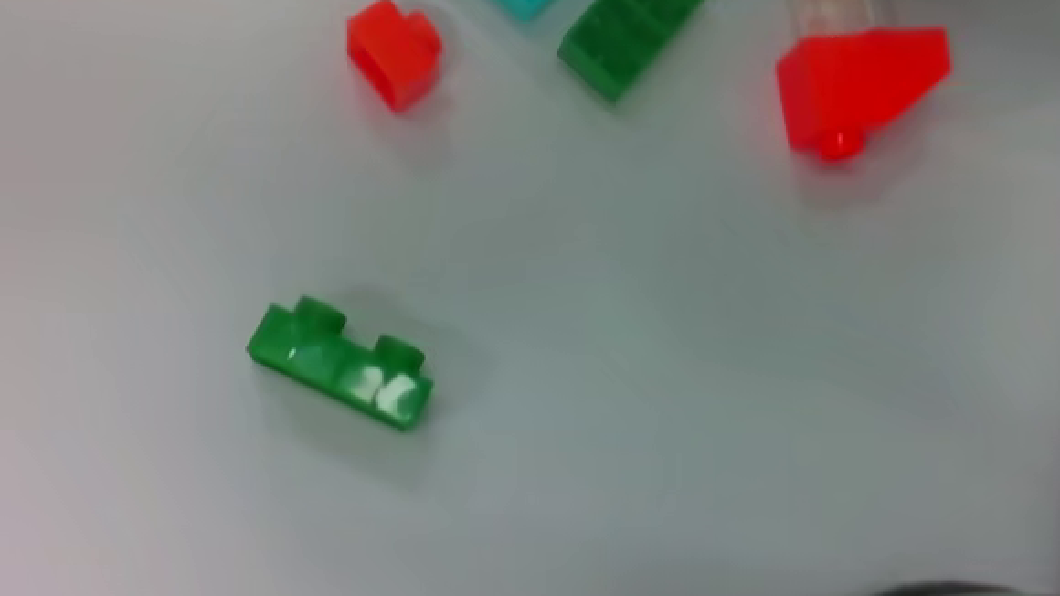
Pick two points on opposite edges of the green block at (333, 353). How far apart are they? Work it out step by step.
Real size ~ 3.2 cm
Edges: (261, 319), (428, 398)
Apparent size = sqrt((428 - 261)**2 + (398 - 319)**2) = 185 px
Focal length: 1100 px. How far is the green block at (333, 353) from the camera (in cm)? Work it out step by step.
Distance = focal length * real size / apparent size = 1100 * 3.2 / 185 = 19.0 cm
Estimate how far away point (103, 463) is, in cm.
19.4
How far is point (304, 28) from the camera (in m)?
0.215
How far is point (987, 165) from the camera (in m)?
0.243
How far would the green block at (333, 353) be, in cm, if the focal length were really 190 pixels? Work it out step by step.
Distance = focal length * real size / apparent size = 190 * 3.2 / 185 = 3.3 cm
